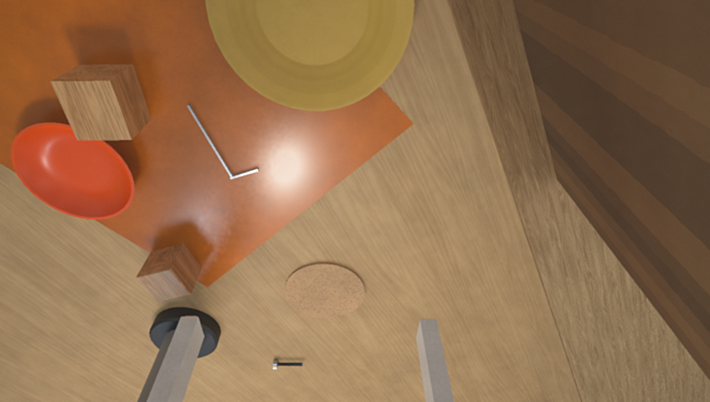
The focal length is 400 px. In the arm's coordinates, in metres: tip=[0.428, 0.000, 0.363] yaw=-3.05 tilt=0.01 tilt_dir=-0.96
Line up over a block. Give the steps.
Block: pixel (102, 101)
Spot straight below the gripper: (336, 65)
Error right in the picture ≈ -0.186 m
Error up in the picture ≈ -0.024 m
Picture right, in the arm's axes = (cos(yaw), sin(yaw)) = (cos(-3.05), sin(-3.05)) = (-0.996, -0.091)
Picture up, in the arm's axes = (-sin(yaw), cos(yaw)) = (0.091, -0.996)
Move = error right × picture right + error up × picture up = -0.186 × (-0.996, -0.091) + (-0.024) × (0.091, -0.996) = (0.183, 0.041) m
New position = tip + move = (0.428, 0.000) + (0.183, 0.041) = (0.611, 0.041) m
Distance to move = √(0.183² + 0.041²) = 0.188 m
Lined up already (within 0.02 m)? 0.188 ≥ 0.02, so no
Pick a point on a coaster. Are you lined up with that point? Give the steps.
Coaster: pixel (324, 290)
Spot straight below the gripper: (336, 65)
Error right in the picture ≈ -0.013 m
Error up in the picture ≈ -0.284 m
Picture right, in the arm's axes = (cos(yaw), sin(yaw)) = (cos(-3.05), sin(-3.05)) = (-0.996, -0.091)
Picture up, in the arm's axes = (-sin(yaw), cos(yaw)) = (0.091, -0.996)
Move = error right × picture right + error up × picture up = -0.013 × (-0.996, -0.091) + (-0.284) × (0.091, -0.996) = (-0.013, 0.284) m
New position = tip + move = (0.428, 0.000) + (-0.013, 0.284) = (0.415, 0.284) m
Distance to move = √((-0.013)² + 0.284²) = 0.284 m
Lined up (within 0.02 m)? 0.284 ≥ 0.02, so no
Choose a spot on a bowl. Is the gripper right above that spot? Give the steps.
Bowl: pixel (72, 172)
Spot straight below the gripper: (336, 65)
Error right in the picture ≈ -0.265 m
Error up in the picture ≈ -0.116 m
Picture right, in the arm's axes = (cos(yaw), sin(yaw)) = (cos(-3.05), sin(-3.05)) = (-0.996, -0.091)
Picture up, in the arm's axes = (-sin(yaw), cos(yaw)) = (0.091, -0.996)
Move = error right × picture right + error up × picture up = -0.265 × (-0.996, -0.091) + (-0.116) × (0.091, -0.996) = (0.253, 0.140) m
New position = tip + move = (0.428, 0.000) + (0.253, 0.140) = (0.681, 0.140) m
Distance to move = √(0.253² + 0.140²) = 0.289 m
Lined up (within 0.02 m)? 0.289 ≥ 0.02, so no
